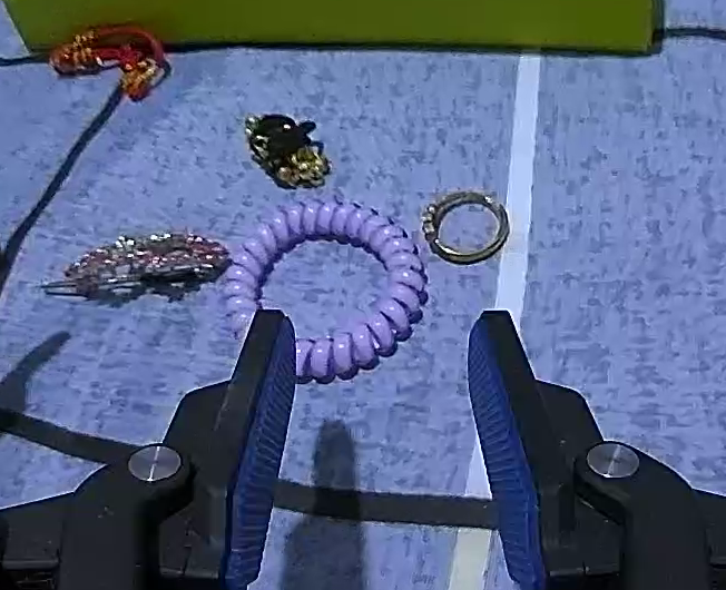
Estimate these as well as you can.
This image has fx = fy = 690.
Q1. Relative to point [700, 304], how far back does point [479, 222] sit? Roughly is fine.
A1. 29mm

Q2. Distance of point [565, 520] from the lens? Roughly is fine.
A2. 76mm

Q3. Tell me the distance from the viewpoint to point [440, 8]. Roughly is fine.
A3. 210mm

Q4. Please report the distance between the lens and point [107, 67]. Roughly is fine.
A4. 262mm

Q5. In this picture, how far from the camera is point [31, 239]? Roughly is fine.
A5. 210mm

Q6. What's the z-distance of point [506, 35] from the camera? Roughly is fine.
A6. 213mm

